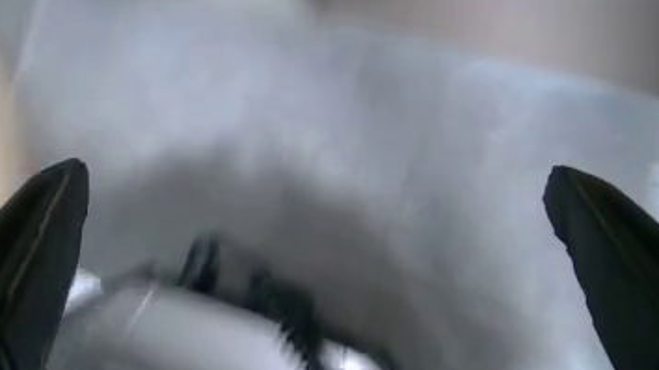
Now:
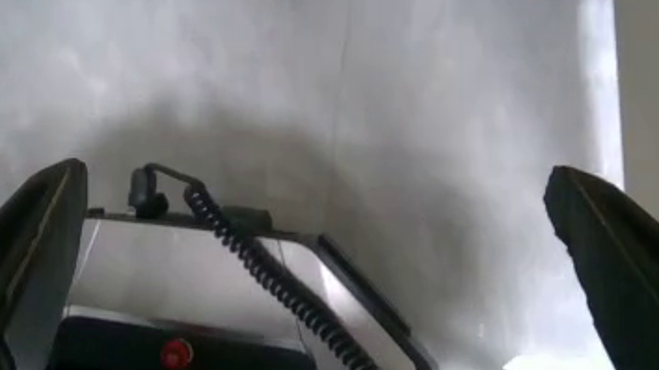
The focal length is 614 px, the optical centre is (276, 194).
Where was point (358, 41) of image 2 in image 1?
[427, 165]
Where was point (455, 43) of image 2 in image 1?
[527, 187]
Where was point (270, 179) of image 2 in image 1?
[313, 285]
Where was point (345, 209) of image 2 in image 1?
[385, 331]
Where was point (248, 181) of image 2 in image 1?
[290, 282]
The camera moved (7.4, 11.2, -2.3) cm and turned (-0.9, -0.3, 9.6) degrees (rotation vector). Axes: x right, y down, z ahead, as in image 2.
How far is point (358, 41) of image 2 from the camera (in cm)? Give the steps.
In image 1: (427, 165)
Lens distortion: small
With the camera's turn undone = (427, 165) rotated by (0.9, 0.3, -9.6) degrees = (423, 130)
Disparity in y = 130 − 41 = 89 px
Pixels from centre = 130 − 194 = -64 px
Depth = (focal length × move down − pixels from centre × move ahead) ÷ disparity = (614 × 11.2 − (-64) × (-2.3)) ÷ 89 = (6876.8 − 147.2) ÷ 89 = 6729.6 ÷ 89 = 75.6 cm
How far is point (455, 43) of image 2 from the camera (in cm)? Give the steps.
In image 1: (527, 187)
Lens distortion: small
With the camera's turn undone = (527, 187) rotated by (0.9, 0.3, -9.6) degrees = (525, 135)
Disparity in y = 135 − 43 = 92 px
Pixels from centre = 135 − 194 = -59 px
Depth = (focal length × move down − pixels from centre × move ahead) ÷ disparity = (614 × 11.2 − (-59) × (-2.3)) ÷ 92 = (6876.8 − 135.7) ÷ 92 = 6741.1 ÷ 92 = 73.3 cm
